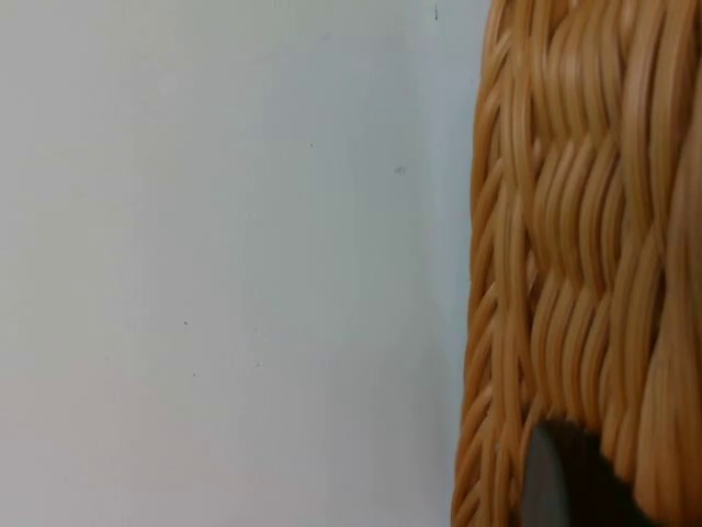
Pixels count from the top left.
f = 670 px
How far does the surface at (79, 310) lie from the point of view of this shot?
0.247 metres
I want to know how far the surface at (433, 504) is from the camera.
0.343 metres
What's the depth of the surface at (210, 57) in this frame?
0.266 metres
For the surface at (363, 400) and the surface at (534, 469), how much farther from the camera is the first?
0.204 metres
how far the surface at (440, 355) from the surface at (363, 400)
0.049 metres
